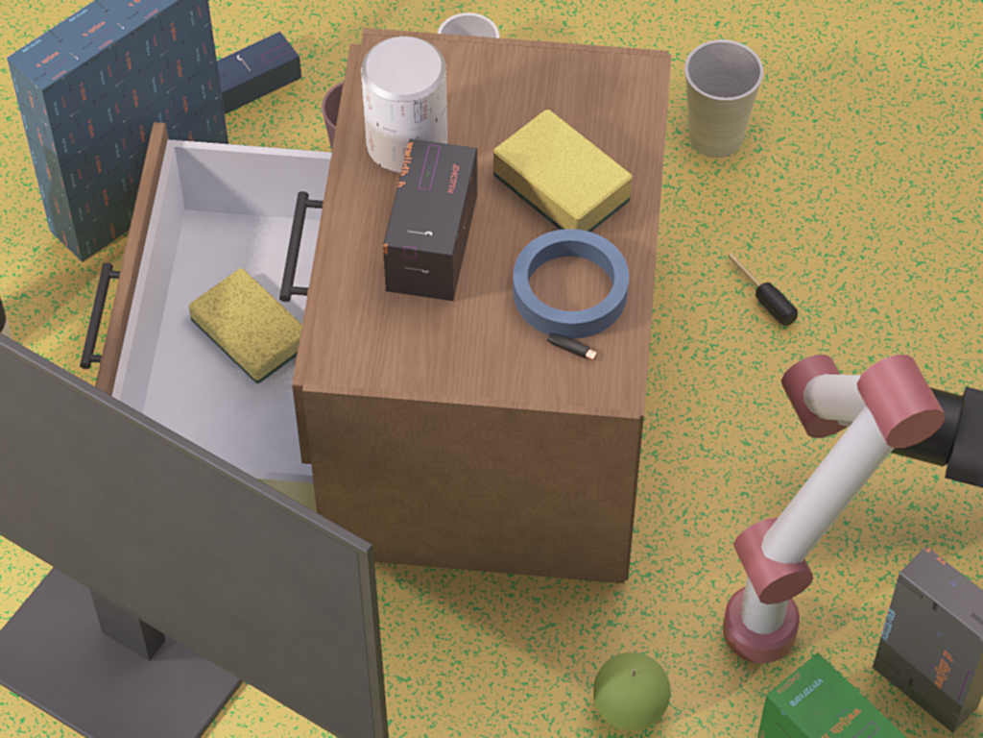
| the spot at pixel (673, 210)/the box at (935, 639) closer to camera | The box at (935, 639) |
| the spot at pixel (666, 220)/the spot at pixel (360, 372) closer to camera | The spot at pixel (360, 372) |
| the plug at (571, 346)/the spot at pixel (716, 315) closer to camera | The plug at (571, 346) |
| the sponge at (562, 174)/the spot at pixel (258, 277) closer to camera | The sponge at (562, 174) |
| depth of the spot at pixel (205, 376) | 2.45 metres |
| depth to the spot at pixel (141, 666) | 2.28 metres |
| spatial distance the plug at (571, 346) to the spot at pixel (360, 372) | 0.18 metres |
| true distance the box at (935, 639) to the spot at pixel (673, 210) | 0.61 metres |
